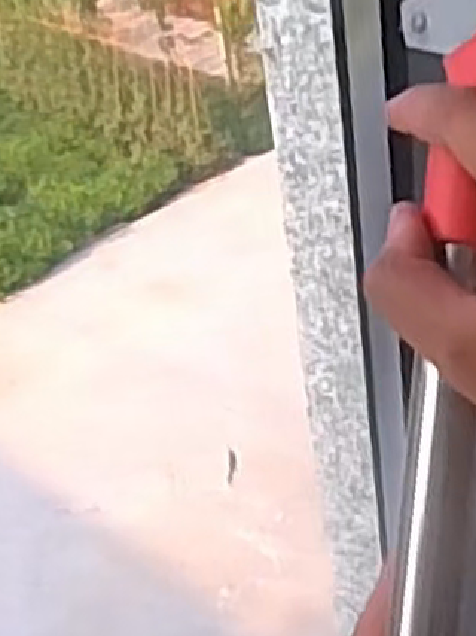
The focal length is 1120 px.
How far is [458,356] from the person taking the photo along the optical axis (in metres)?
0.28

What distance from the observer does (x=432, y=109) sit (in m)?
0.29

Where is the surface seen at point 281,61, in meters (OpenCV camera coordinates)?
(0.020, -0.110, 0.492)

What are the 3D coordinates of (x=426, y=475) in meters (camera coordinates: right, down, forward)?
(0.052, 0.043, 0.302)

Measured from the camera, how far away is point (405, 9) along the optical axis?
0.35m

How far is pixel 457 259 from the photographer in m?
0.30

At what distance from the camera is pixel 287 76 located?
0.50 metres

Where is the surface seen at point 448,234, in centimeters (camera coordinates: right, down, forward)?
(5.7, -2.3, 30.3)

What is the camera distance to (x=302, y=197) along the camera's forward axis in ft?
1.72

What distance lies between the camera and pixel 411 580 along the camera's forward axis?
302 mm

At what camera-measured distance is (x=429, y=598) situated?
0.30 metres

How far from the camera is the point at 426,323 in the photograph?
28.3 centimetres
